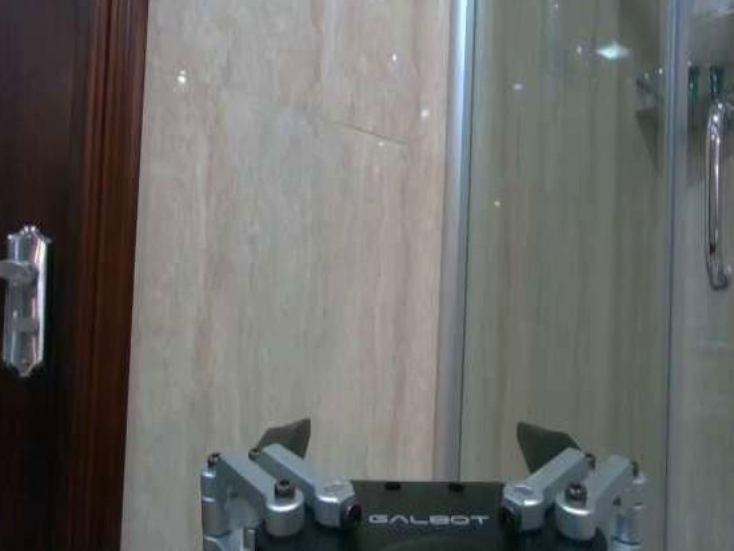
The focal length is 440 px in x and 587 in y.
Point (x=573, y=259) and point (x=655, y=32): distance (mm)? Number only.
233

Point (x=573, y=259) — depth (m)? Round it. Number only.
0.60

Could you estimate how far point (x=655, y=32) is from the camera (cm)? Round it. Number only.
52

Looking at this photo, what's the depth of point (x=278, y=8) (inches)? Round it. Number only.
24

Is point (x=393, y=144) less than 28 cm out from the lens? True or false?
false

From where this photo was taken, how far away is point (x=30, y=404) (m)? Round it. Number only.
0.55

